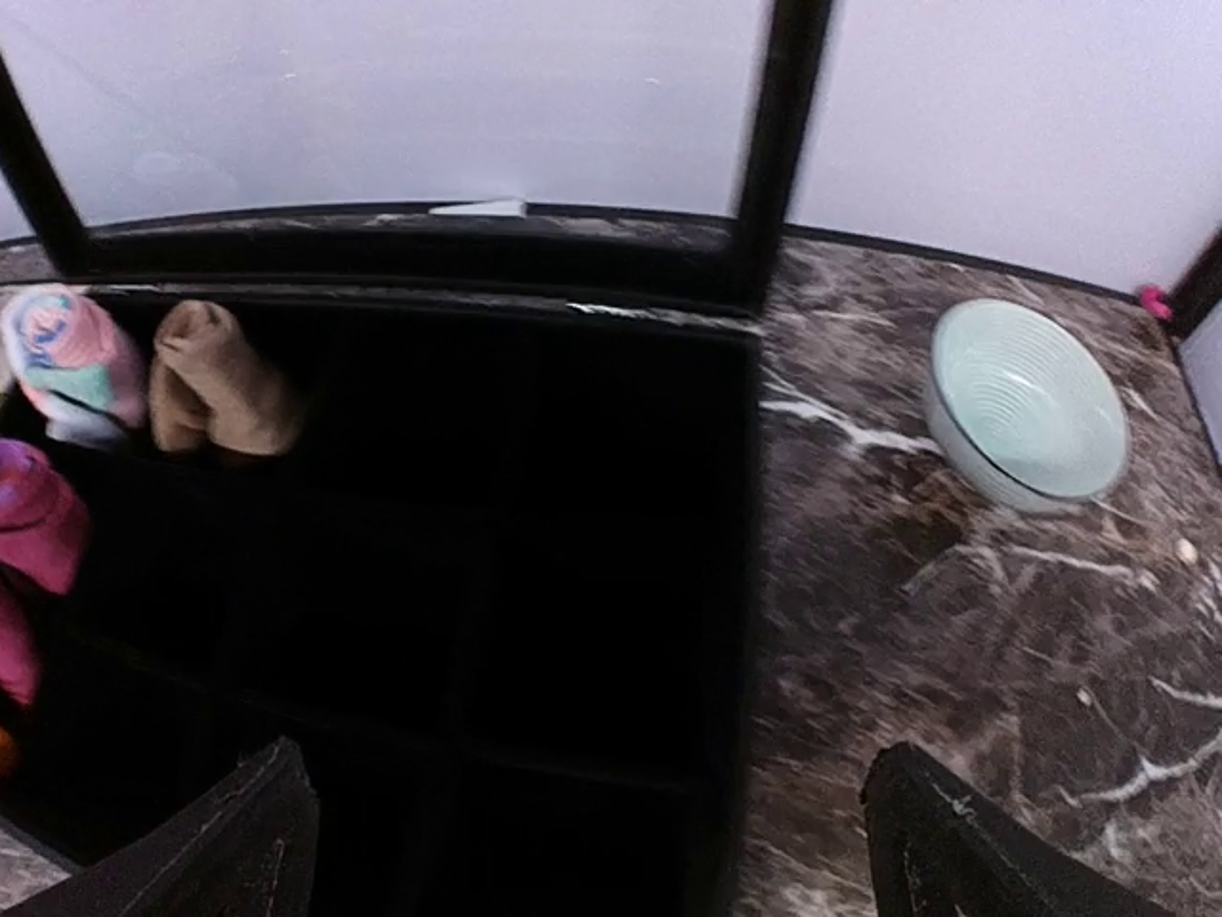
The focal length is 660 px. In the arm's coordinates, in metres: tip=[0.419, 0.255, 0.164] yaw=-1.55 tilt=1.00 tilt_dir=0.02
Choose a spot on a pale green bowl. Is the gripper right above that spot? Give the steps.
Pale green bowl: pixel (1024, 411)
Spot straight below the gripper: (596, 807)
Offset right in the picture ≈ 0.209 m
Offset up in the picture ≈ 0.157 m
Picture right, in the arm's axes = (cos(yaw), sin(yaw)) = (cos(-1.55), sin(-1.55)) = (0.021, -1.000)
Picture up, in the arm's axes = (-sin(yaw), cos(yaw)) = (1.000, 0.021)
Move = offset right · picture right + offset up · picture up = 0.209 · (0.021, -1.000) + 0.157 · (1.000, 0.021) = (0.161, -0.206) m
New position = tip + move = (0.419, 0.255) + (0.161, -0.206) = (0.580, 0.049) m
Length of the move = √(0.161² + (-0.206)²) = 0.261 m
Lined up (within 0.02 m)? 0.261 ≥ 0.02, so no
